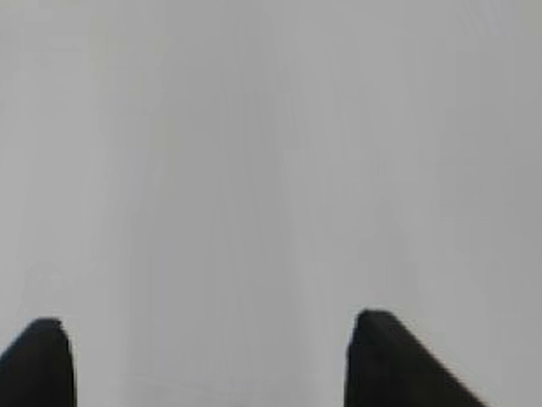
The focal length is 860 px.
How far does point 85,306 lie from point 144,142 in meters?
0.073

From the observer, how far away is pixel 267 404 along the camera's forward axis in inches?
10.97

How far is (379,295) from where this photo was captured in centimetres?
30.3

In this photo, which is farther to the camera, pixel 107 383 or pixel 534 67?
pixel 534 67

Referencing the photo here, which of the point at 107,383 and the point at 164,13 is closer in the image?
the point at 107,383

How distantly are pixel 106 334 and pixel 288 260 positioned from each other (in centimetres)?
7.0

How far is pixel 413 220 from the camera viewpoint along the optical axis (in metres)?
0.322

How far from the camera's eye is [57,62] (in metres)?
0.356

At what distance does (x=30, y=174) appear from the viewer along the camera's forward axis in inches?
12.69

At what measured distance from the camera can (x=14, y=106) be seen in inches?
13.42

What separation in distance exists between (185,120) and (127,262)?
68 millimetres

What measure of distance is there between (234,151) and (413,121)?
0.074 metres

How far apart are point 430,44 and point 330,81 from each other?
0.162 feet

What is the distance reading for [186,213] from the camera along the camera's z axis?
317 millimetres

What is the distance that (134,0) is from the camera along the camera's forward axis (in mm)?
379

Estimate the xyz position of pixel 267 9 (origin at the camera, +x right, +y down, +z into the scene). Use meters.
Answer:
(-0.002, -0.085, 0.379)

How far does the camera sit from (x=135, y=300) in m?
0.295

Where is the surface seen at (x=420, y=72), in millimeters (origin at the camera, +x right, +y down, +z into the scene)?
(62, -55, 364)

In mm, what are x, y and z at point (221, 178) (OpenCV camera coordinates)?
(-19, -10, 327)

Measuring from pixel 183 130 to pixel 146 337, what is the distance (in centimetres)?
9.0
